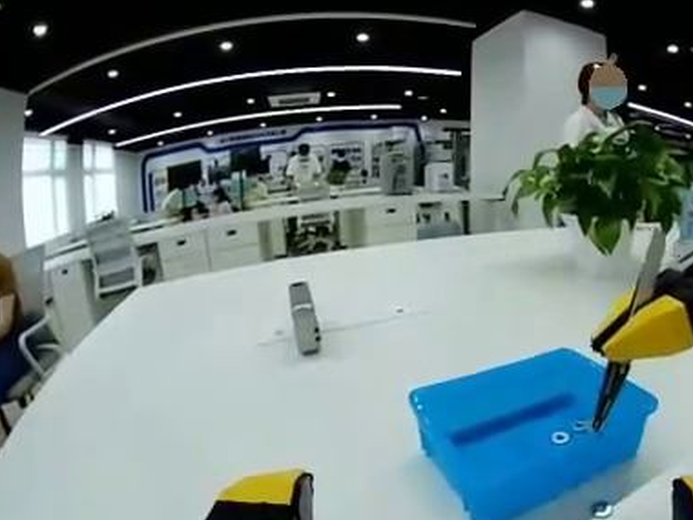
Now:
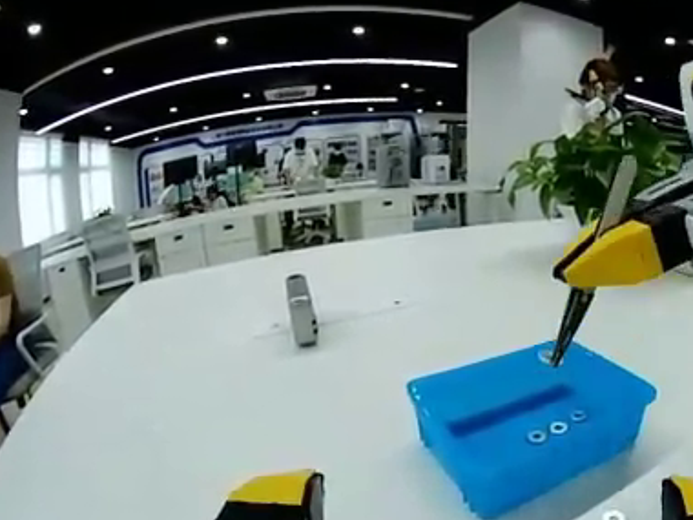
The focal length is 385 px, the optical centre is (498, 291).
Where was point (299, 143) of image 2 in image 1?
[303, 149]
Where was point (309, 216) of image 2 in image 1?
[312, 222]
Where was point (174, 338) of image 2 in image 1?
[176, 343]
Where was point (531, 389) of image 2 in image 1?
[533, 399]
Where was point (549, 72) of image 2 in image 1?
[553, 80]
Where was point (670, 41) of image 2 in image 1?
[672, 48]
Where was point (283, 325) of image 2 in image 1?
[286, 332]
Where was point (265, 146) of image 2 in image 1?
[269, 152]
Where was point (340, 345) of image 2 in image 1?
[342, 354]
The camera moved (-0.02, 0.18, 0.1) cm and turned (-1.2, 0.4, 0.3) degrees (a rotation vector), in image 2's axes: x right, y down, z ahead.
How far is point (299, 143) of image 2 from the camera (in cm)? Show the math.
In image 1: (303, 149)
Lens distortion: too large to triangulate
Depth by eye ~ 462.9 cm
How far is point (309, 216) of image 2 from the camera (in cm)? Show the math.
In image 1: (312, 222)
Lens distortion: too large to triangulate
Depth by eye ~ 424.6 cm
